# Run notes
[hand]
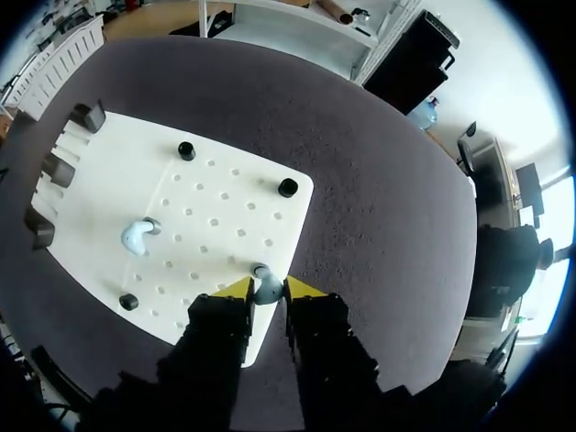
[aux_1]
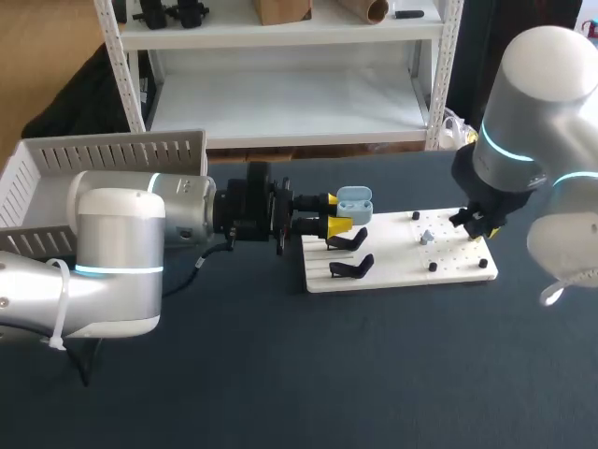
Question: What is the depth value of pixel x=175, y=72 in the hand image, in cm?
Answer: I'd say 14.8 cm.

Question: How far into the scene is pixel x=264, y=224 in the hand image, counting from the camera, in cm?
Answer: That's 13.8 cm.

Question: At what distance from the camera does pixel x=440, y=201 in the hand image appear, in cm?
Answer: Depth: 21.6 cm.

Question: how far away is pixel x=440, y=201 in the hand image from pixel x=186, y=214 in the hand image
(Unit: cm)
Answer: Roughly 30.8 cm.

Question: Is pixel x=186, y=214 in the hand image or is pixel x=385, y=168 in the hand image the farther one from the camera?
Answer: The farther one is pixel x=385, y=168 in the hand image.

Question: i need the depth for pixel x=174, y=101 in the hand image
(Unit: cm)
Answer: About 14.2 cm from the camera.

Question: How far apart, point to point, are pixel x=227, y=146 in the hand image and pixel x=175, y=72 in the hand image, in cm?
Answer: They're about 13.6 cm apart.

